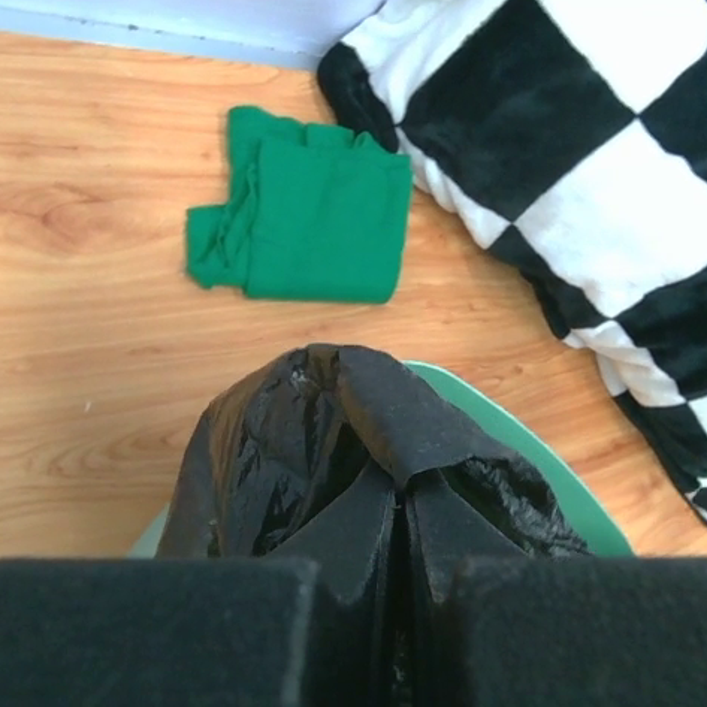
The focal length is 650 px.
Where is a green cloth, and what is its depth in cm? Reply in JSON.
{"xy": [301, 242], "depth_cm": 53.7}
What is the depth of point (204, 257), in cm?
50.5
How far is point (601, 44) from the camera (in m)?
0.531
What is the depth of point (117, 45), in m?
0.531
